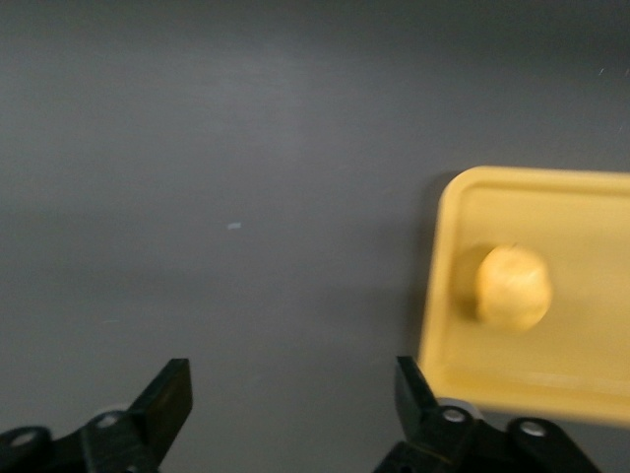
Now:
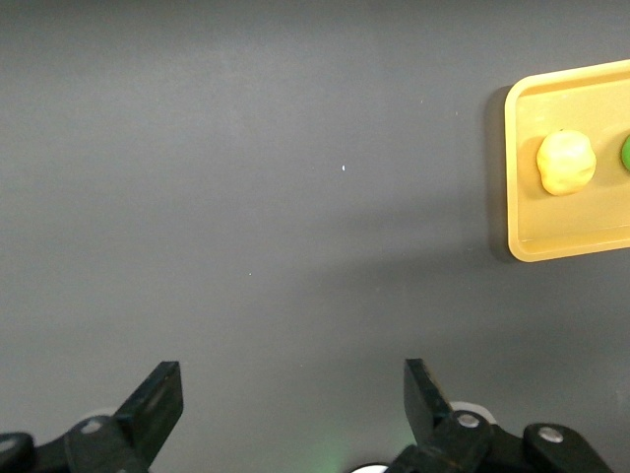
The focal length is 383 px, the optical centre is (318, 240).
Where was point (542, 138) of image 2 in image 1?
[489, 249]
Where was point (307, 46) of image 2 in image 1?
[212, 71]
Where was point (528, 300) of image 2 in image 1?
hidden
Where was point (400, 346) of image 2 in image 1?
[271, 450]
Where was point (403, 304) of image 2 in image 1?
[281, 402]
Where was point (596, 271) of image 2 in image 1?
hidden
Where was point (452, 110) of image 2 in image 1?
[378, 186]
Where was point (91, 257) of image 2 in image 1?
out of view
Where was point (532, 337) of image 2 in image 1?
out of view
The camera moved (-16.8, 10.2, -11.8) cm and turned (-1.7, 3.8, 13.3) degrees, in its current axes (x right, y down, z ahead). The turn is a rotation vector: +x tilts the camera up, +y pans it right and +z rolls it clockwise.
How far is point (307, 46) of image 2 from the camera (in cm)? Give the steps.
Match in image 1: (212, 71)
Lens distortion: small
Without the rotation = (212, 71) rotated by (1.7, -3.8, -13.3) degrees = (144, 86)
Disparity in x = 144 − 307 = -163 px
Pixels from centre = 144 − 318 = -174 px
Depth = (focal length × move right − pixels from centre × move ahead) / disparity = (383 × (-16.8) − (-174) × (-11.8)) / (-163) = (-6434.4 − 2053.2) / (-163) = -8487.6 / (-163) = 52.1 cm
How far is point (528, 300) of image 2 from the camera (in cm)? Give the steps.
Match in image 1: hidden, so can't triangulate
Depth ≈ 61.3 cm
